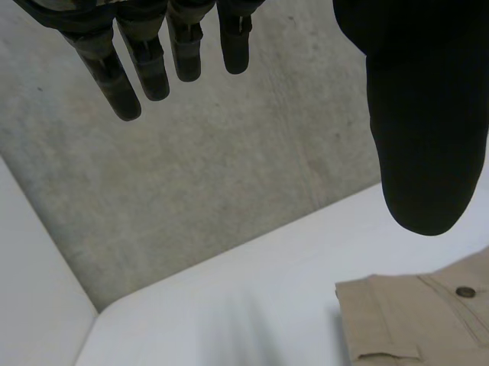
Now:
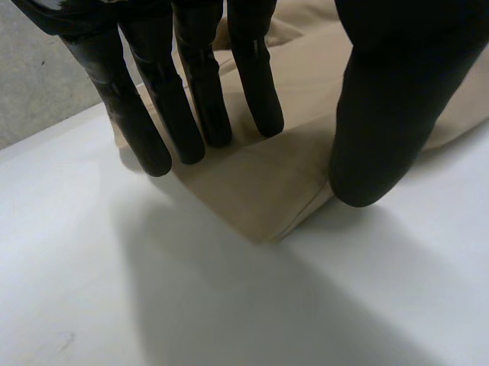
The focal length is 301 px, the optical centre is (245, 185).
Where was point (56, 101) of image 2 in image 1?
[227, 235]
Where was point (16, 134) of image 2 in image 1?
[195, 259]
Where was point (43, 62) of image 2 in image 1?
[224, 208]
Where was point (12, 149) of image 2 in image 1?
[194, 277]
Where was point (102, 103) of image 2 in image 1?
[260, 238]
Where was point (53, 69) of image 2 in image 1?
[229, 211]
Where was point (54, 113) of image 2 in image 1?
[224, 244]
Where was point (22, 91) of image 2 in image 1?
[206, 228]
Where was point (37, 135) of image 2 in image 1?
[211, 264]
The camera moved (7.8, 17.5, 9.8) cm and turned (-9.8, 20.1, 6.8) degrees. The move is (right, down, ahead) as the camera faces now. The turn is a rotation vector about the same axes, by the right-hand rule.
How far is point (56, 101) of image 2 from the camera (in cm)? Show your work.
Same point in image 1: (227, 235)
Lens distortion: small
Without the rotation = (227, 235) rotated by (9.8, -20.1, -6.8) degrees = (119, 193)
Shift in y = 193 − 101 = 92 px
Pixels from centre = 193 − 185 = 8 px
Depth = (focal length × move down − pixels from centre × move ahead) / shift = (301 × 17.5 − 8 × 9.8) / 92 = (5267.5 − 78.4) / 92 = 5189.1 / 92 = 56.4 cm
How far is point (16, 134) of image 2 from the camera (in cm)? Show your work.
Same point in image 1: (195, 259)
Lens distortion: small
Without the rotation = (195, 259) rotated by (9.8, -20.1, -6.8) degrees = (86, 224)
Shift in y = 224 − 134 = 90 px
Pixels from centre = 224 − 185 = 39 px
Depth = (focal length × move down − pixels from centre × move ahead) / shift = (301 × 17.5 − 39 × 9.8) / 90 = (5267.5 − 382.2) / 90 = 4885.3 / 90 = 54.3 cm
